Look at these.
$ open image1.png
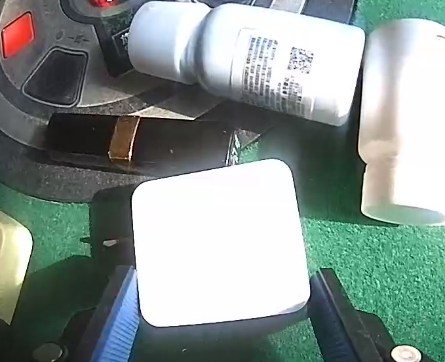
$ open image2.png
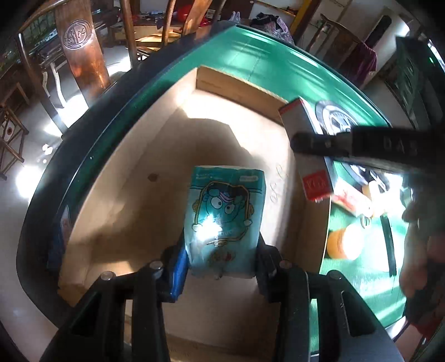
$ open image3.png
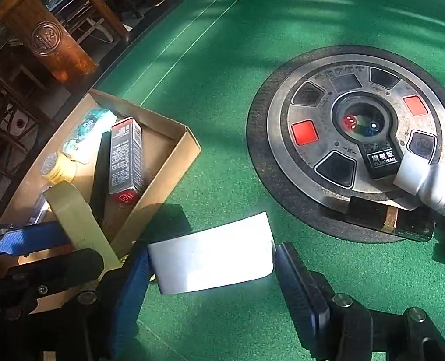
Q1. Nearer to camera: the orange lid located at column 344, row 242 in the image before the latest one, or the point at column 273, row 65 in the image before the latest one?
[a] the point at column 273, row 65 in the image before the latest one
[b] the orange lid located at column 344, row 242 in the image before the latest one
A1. b

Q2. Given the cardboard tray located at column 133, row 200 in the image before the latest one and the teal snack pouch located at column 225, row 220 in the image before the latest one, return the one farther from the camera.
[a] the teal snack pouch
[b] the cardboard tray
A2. b

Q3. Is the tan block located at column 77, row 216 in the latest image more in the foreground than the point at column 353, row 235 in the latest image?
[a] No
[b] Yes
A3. b

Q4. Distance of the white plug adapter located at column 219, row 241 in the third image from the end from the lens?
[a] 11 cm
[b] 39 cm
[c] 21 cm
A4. a

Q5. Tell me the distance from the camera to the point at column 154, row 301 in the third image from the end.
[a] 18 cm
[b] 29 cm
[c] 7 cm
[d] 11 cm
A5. d

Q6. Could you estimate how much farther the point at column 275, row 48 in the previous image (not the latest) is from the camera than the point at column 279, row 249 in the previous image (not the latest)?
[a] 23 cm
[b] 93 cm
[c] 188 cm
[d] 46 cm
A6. a

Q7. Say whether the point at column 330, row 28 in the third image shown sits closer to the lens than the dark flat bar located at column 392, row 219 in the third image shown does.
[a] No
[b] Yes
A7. a

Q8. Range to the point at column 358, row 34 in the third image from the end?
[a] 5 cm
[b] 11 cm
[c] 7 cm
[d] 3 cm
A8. b

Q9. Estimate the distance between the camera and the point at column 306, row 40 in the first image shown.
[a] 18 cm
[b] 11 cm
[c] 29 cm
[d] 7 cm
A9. b

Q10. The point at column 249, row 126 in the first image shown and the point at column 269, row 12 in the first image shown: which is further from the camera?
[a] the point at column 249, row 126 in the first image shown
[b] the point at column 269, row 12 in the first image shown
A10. a

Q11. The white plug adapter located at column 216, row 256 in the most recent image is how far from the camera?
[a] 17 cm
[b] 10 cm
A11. b

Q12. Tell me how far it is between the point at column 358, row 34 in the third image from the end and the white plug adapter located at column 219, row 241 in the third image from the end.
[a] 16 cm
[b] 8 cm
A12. b

